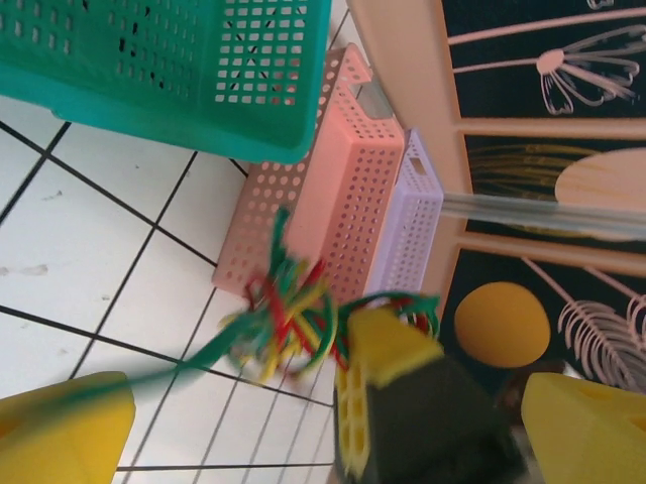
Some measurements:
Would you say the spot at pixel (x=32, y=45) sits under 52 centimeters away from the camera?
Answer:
Yep
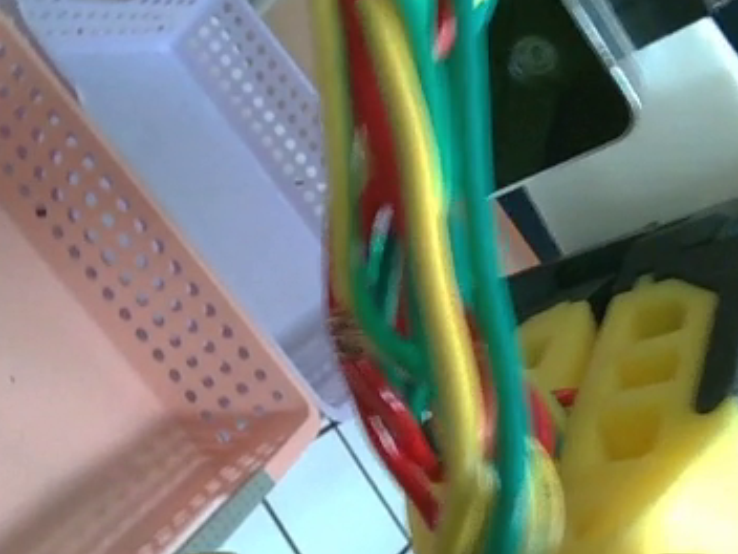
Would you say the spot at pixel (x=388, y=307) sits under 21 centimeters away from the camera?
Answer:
Yep
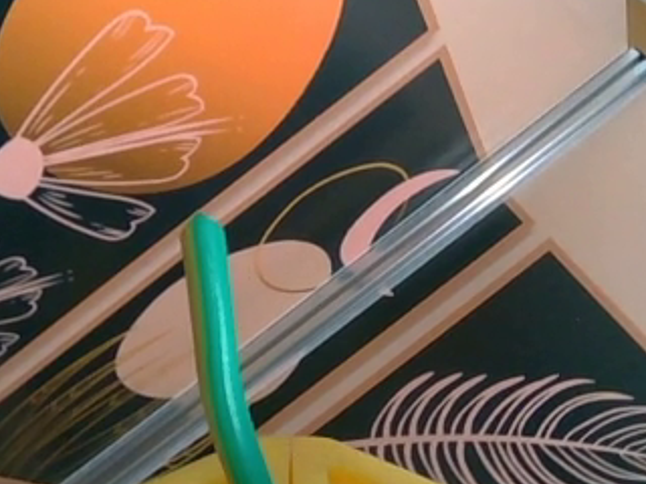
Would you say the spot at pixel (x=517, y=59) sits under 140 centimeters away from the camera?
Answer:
Yep
